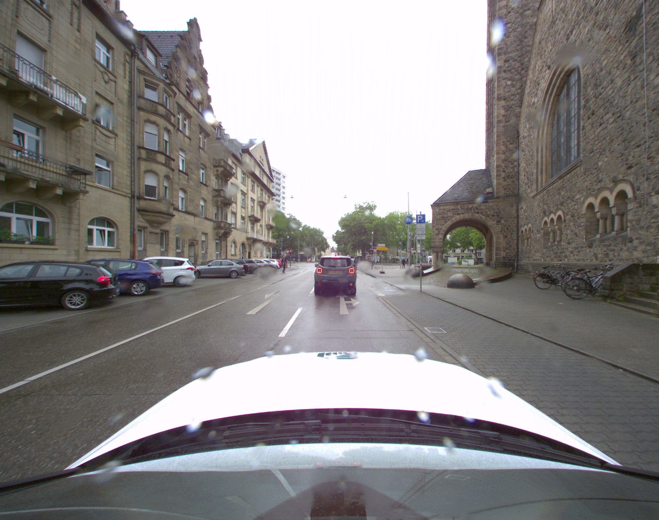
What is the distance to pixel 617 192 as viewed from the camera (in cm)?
916

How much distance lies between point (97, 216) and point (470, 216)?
28218 mm

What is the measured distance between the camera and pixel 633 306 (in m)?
6.60

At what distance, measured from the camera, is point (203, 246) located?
27090 millimetres

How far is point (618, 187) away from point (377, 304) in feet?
32.3

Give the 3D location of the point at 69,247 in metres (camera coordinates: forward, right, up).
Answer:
(12.72, -13.66, 0.56)

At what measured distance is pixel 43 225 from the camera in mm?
12653

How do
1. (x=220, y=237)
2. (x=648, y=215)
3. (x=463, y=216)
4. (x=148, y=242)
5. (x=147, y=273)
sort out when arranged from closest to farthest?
(x=648, y=215), (x=147, y=273), (x=148, y=242), (x=463, y=216), (x=220, y=237)

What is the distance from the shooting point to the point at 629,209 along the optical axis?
8455mm

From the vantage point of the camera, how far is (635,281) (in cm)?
725

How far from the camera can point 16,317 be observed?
6.57 meters

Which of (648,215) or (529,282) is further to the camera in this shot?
(529,282)

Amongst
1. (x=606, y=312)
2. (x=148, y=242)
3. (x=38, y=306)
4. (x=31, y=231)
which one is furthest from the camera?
(x=148, y=242)

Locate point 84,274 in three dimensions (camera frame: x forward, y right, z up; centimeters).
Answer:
(762, -772, -50)

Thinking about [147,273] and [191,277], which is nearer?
[147,273]

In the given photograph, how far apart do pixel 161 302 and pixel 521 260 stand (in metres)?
25.4

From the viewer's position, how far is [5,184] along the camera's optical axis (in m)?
10.2

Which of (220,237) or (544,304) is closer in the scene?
(544,304)

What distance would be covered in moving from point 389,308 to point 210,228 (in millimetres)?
26121

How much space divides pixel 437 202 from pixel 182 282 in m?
22.6

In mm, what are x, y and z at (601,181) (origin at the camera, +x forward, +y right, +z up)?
(10010, 10853, 3106)

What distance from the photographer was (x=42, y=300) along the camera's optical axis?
7.03 meters

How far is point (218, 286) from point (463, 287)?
13.4 m
